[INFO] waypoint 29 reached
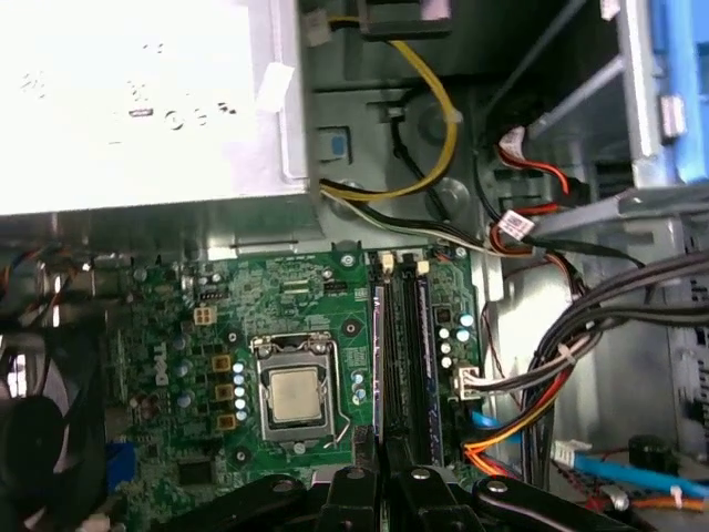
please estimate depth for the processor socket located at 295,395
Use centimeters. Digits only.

27.3

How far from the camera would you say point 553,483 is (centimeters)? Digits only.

25.2

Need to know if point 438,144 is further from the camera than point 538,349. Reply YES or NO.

YES.

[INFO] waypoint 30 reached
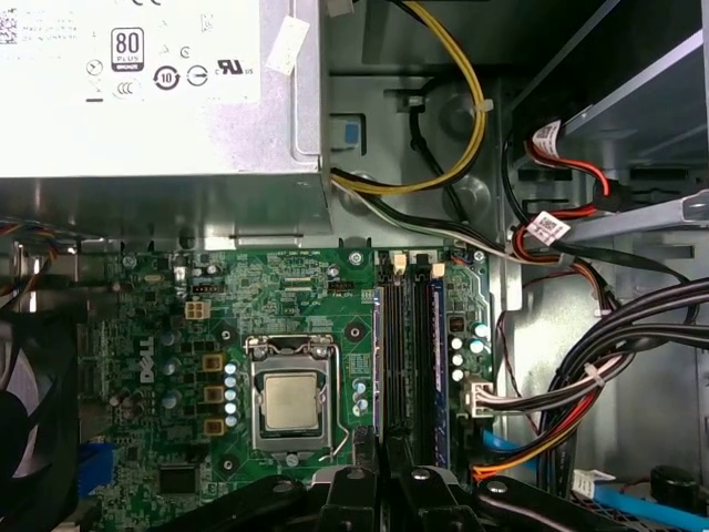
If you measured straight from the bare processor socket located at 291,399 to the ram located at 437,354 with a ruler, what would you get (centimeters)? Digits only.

8.6

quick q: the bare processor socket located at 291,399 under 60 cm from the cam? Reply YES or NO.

YES.

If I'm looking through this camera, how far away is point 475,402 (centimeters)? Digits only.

23.6

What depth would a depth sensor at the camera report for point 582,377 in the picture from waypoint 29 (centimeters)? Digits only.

30.3

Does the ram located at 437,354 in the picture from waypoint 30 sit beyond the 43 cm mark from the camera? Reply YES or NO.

NO.

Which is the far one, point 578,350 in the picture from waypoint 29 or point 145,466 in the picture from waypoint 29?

point 145,466 in the picture from waypoint 29

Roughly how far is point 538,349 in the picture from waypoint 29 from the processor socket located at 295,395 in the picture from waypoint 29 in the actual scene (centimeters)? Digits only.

14.6

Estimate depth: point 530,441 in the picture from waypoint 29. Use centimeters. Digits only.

23.6

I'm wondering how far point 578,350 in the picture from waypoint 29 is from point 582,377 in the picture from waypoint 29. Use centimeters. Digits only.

9.4

